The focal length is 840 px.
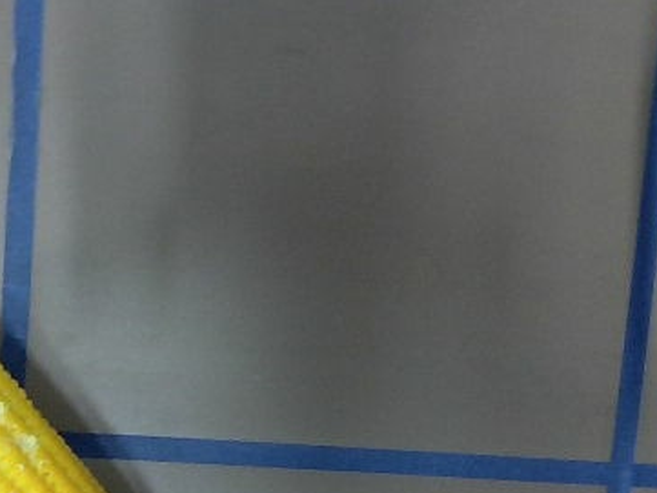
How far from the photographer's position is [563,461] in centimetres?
34.5

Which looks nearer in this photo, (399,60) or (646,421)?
(399,60)

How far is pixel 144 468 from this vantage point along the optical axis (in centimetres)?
31.5

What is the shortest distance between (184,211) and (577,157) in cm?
15.3

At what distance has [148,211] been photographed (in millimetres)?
307

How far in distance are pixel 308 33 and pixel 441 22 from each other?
0.050 metres

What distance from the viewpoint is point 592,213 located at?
0.338m

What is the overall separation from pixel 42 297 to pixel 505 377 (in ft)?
0.593

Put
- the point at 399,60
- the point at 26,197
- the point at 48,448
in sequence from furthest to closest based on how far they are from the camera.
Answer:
the point at 399,60
the point at 26,197
the point at 48,448

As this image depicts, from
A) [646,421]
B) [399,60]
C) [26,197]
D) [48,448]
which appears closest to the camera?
[48,448]

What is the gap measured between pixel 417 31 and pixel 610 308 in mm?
133

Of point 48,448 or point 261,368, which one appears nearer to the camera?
point 48,448

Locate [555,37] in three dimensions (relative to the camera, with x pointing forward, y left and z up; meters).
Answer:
(0.330, -0.085, 0.079)

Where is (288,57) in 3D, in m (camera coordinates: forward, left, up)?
(0.312, 0.015, 0.069)

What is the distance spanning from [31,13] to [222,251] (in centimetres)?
10.8

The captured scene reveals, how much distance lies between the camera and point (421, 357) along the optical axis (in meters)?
0.331

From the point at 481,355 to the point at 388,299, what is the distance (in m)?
0.044

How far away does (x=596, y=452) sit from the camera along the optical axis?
0.348 meters

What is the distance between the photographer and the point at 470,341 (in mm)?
334

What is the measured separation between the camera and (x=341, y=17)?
1.031ft

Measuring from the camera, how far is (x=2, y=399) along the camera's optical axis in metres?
0.269

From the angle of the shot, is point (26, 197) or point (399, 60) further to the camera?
point (399, 60)

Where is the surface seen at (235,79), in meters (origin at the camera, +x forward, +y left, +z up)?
(0.309, 0.034, 0.061)
